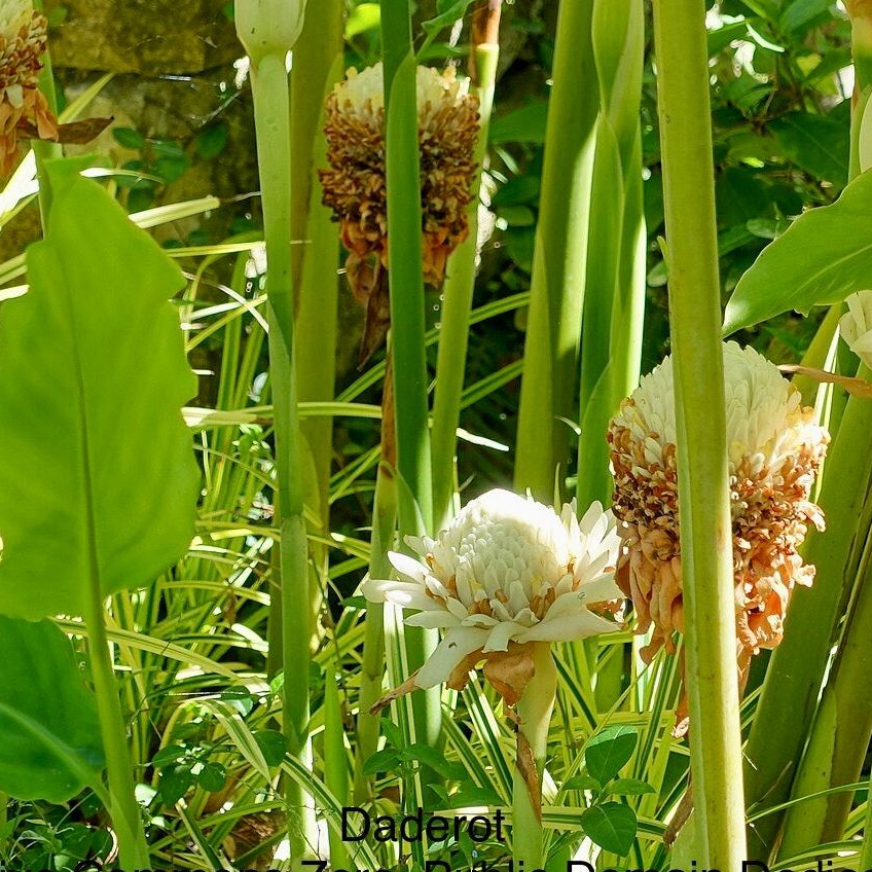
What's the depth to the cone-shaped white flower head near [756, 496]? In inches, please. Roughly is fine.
about 55 in
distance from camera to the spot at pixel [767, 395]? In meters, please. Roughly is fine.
about 1.42 m
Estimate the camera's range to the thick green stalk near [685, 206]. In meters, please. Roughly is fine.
about 1.13 m
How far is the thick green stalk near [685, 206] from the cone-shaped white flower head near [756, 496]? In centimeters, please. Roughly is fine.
about 33 cm
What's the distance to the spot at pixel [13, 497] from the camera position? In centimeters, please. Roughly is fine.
about 122 cm
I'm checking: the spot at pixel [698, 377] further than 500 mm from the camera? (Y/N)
Y
